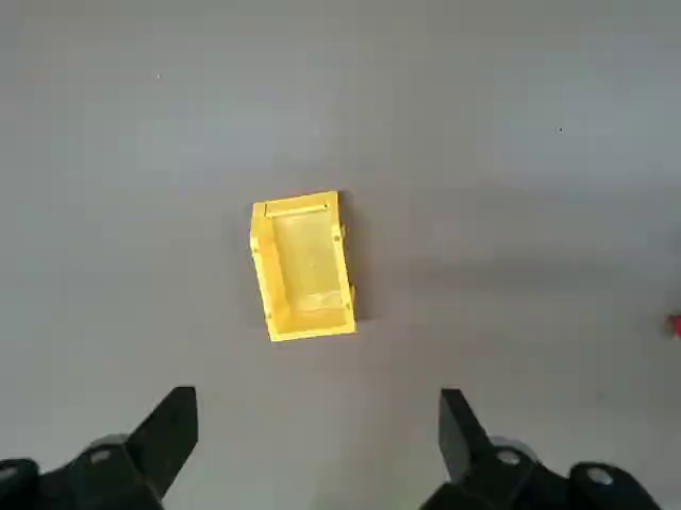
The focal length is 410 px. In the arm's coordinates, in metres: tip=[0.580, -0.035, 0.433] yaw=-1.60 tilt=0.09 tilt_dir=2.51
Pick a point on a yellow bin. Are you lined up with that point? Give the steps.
Yellow bin: at (296, 233)
Going straight down, the gripper lands at: (357, 235)
Error right in the image ≈ -0.084 m
Error up in the image ≈ 0.005 m
Image right, in the arm's axes = (cos(yaw), sin(yaw)) = (cos(-1.60), sin(-1.60)) = (-0.029, -1.000)
Image up, in the arm's axes = (-sin(yaw), cos(yaw)) = (1.000, -0.029)
Move = error right × image right + error up × image up = -0.084 × (-0.029, -1.000) + 0.005 × (1.000, -0.029) = (0.007, 0.084) m
New position = tip + move = (0.580, -0.035) + (0.007, 0.084) = (0.587, 0.049) m
Distance to move = √(0.007² + 0.084²) = 0.084 m
Lined up (within 0.02 m)? 0.084 ≥ 0.02, so no
